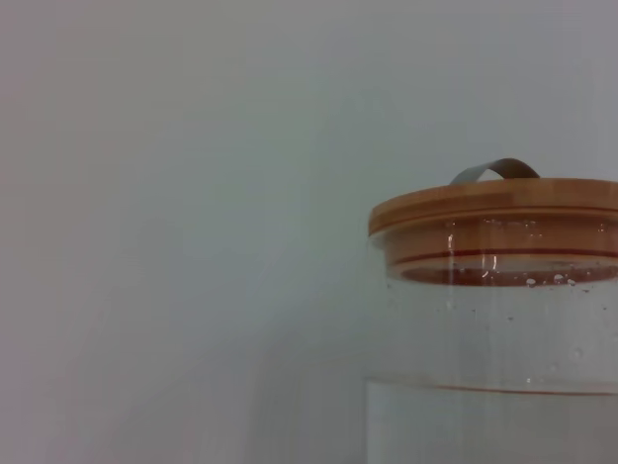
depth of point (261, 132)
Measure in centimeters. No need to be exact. Point (261, 132) sits about 43 centimeters away.
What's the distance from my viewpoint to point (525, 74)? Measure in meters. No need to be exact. The depth is 0.48 meters.
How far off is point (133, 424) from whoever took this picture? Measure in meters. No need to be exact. It's about 0.38 meters away.
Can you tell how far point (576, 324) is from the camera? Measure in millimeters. I'd estimate 270 millimeters.
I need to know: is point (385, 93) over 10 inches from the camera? yes
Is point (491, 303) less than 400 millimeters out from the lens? yes
